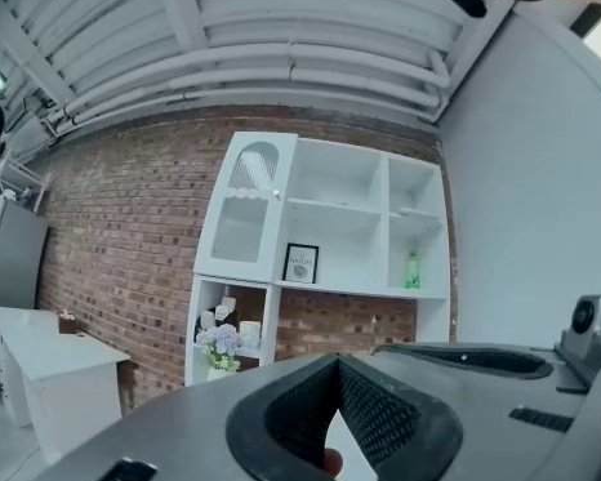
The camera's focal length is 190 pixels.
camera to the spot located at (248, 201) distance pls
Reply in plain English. Somewhere near 743 millimeters.
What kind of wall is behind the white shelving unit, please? It stands in front of a brown brick wall.
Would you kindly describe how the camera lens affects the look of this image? Wide-angle, with curved distortion
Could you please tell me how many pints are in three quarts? Six pints
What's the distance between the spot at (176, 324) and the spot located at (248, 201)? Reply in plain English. Roughly 772 millimeters in a straight line.
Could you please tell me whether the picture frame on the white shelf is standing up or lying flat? The picture frame is standing upright.
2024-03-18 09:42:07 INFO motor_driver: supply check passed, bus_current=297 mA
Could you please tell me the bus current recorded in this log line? 297 mA
